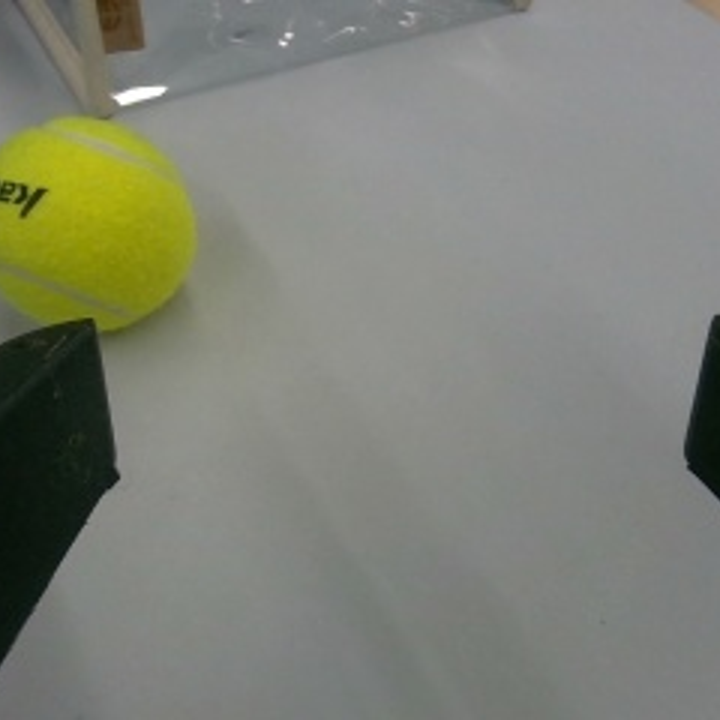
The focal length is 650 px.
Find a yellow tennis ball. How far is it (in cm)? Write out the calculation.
Location: (82, 220)
Endpoints: (34, 126), (132, 321)
Apparent span = √((132 - 34)² + (321 - 126)²) = 218 px
Real span ≈ 6.4 cm
Distance from the camera = focal length · real span / apparent span = 650 · 6.4 / 218 = 19.1 cm
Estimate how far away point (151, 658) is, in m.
0.17
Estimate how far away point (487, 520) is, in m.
0.20
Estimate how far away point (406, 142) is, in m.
0.30
